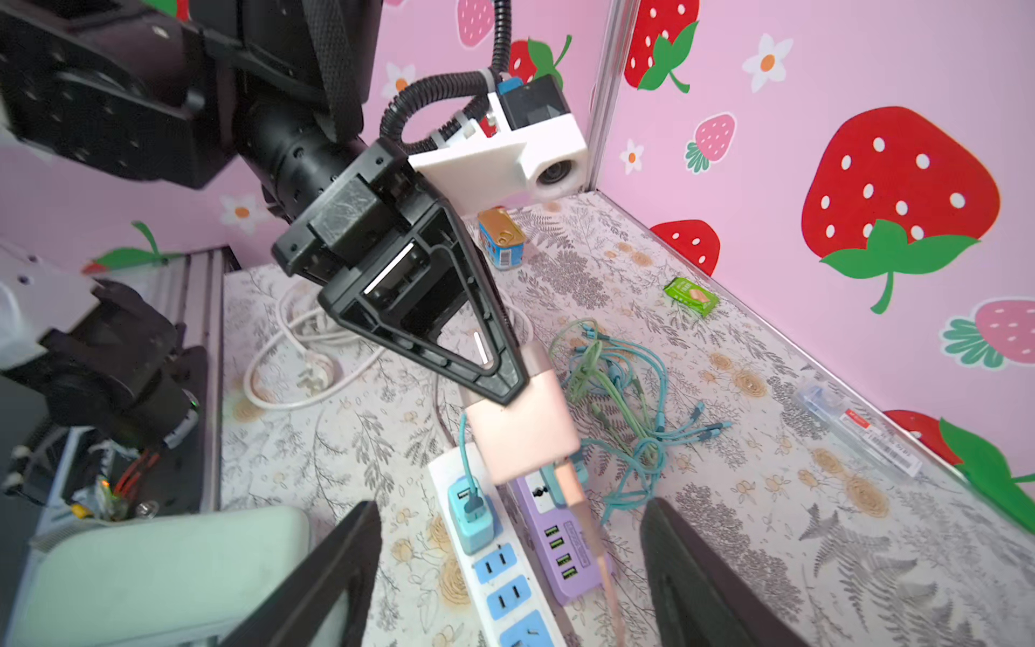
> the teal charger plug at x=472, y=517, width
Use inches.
The teal charger plug at x=472, y=517: about 1.2in.
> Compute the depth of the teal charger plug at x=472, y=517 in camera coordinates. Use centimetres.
About 27.3cm.
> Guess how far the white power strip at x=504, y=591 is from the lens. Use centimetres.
Its depth is about 28.7cm.
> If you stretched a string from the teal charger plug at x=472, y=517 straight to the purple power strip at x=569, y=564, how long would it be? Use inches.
Approximately 3.8in.
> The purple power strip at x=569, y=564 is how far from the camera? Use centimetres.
I'd say 30.0cm.
